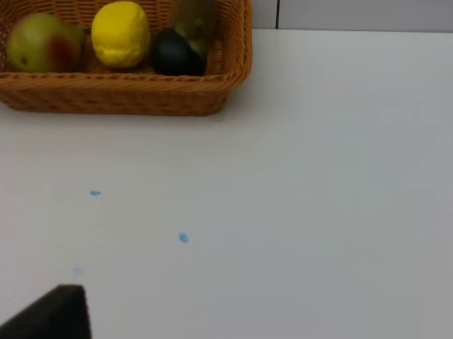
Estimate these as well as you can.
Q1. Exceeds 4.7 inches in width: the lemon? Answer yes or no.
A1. No.

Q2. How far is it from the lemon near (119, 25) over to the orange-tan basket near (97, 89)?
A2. 3.7 inches.

